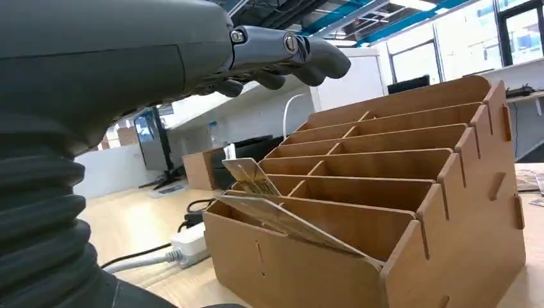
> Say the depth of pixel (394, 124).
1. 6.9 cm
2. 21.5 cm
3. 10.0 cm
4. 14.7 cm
2. 21.5 cm
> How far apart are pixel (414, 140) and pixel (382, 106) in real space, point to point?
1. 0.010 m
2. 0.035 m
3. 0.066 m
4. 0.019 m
3. 0.066 m
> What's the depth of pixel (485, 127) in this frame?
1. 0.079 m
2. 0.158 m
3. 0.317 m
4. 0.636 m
2. 0.158 m
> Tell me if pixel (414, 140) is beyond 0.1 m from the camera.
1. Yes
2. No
1. Yes
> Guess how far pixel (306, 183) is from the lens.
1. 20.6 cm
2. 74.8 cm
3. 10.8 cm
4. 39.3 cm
1. 20.6 cm
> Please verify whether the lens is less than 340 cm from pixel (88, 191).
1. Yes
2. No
1. Yes
